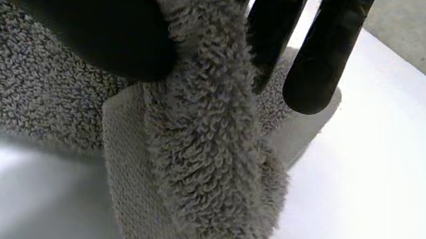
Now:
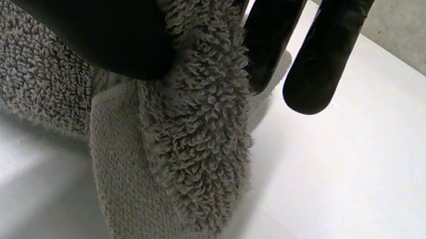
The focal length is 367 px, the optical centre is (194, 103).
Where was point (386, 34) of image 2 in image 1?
out of view
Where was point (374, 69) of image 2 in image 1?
[415, 98]
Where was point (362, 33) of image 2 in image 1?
[404, 58]
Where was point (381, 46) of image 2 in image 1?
[423, 73]
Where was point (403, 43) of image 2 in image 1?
out of view
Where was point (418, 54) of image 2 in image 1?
out of view
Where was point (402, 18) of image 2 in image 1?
out of view
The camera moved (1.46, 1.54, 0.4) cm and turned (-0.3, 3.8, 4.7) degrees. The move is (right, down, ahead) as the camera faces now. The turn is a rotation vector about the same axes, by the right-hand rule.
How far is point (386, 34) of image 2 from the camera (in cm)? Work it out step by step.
Same point in image 1: out of view, so can't triangulate
Estimated depth: about 62.2 cm
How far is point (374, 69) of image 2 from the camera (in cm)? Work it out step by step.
Same point in image 1: (415, 98)
Lens distortion: small
Without the rotation = (415, 98) rotated by (0.3, -3.8, -4.7) degrees = (382, 80)
Disparity in y = 80 - 69 = 11 px
Pixels from centre = 80 - 103 = -23 px
Depth = (focal length * move down - pixels from centre * move ahead) / disparity = (367 * 1.54 - (-23) * 0.4) / 11 = (565.18 - (-9.2)) / 11 = 574.38 / 11 = 52.2 cm
